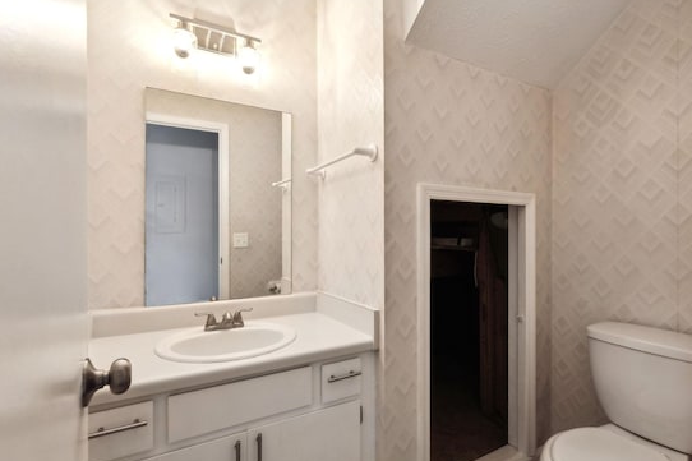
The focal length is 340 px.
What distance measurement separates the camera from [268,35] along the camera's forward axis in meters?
1.88

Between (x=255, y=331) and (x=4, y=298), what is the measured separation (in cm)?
139

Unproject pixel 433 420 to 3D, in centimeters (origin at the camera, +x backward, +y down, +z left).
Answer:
(-216, 123, -57)

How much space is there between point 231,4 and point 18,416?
201 cm

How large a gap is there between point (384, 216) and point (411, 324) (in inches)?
18.6

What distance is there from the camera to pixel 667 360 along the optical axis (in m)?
1.26

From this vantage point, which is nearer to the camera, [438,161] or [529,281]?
[438,161]

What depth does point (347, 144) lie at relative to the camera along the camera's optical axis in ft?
5.42

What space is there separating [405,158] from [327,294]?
31.6 inches

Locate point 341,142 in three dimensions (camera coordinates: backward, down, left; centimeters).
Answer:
(-172, -43, 2)

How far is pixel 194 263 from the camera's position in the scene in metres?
1.71

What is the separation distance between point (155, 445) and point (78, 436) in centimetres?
59

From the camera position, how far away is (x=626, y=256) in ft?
5.14

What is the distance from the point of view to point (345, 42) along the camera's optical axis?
1.70 meters

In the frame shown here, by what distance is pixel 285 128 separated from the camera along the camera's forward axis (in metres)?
1.91

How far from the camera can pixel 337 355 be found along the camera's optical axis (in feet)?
4.37

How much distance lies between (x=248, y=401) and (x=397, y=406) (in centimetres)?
60

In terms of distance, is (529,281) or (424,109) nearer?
(424,109)

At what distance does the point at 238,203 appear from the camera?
1818mm

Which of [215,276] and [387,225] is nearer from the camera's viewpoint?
[387,225]

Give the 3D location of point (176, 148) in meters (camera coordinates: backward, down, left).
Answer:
(-1.67, -0.38, 0.79)
